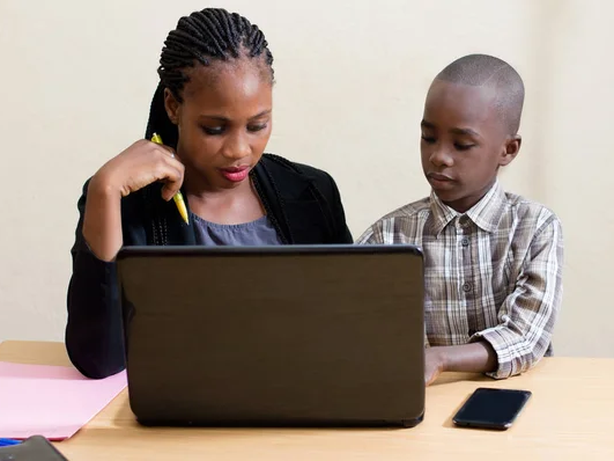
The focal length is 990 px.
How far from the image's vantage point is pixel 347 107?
2601 mm

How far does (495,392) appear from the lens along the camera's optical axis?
1.31 m

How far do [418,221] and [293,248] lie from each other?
0.62m

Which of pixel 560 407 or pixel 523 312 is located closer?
pixel 560 407

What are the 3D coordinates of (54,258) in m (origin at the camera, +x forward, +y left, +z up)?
(2.85, 0.73, -0.08)

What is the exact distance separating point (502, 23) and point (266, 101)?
3.98ft

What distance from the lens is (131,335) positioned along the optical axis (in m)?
1.15

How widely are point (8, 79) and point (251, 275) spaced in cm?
186

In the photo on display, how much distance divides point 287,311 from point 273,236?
0.55 meters

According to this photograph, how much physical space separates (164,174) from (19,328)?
5.29ft

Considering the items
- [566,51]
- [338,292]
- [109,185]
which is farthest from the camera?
[566,51]

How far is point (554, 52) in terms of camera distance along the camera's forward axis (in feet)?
8.22

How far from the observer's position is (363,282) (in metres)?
1.11

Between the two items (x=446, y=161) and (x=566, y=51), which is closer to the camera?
(x=446, y=161)

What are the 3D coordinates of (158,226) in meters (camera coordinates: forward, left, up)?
(1.60, 0.24, 0.01)

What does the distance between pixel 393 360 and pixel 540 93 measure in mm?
1569

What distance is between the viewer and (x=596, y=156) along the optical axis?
2.55 meters

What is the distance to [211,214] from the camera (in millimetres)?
1645

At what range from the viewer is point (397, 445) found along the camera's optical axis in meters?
1.14

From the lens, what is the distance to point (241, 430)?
47.1 inches

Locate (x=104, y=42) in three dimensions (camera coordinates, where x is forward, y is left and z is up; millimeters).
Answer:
(2670, 546, 507)

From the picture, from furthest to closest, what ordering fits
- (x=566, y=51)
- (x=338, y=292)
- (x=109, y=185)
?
(x=566, y=51)
(x=109, y=185)
(x=338, y=292)

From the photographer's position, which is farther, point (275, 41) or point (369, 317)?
point (275, 41)
